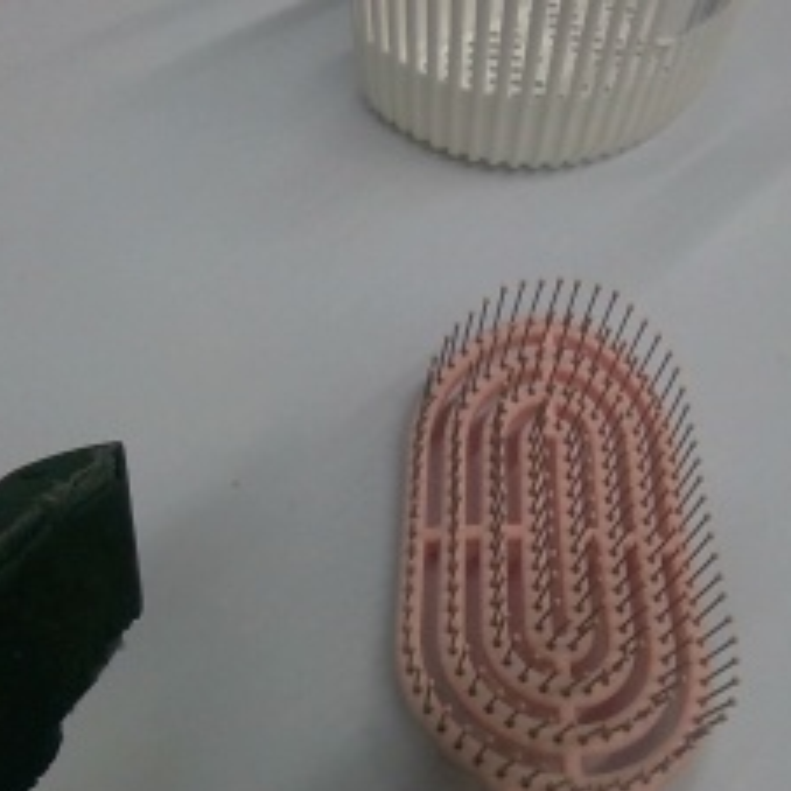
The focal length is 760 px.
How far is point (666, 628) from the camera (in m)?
0.18
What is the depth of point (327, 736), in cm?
16.8
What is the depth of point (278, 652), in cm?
17.7
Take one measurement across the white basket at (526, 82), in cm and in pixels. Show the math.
True span ~ 12.1 cm
Edges: (365, 84), (701, 84)
Span in pixels = 701 - 365 = 336 px
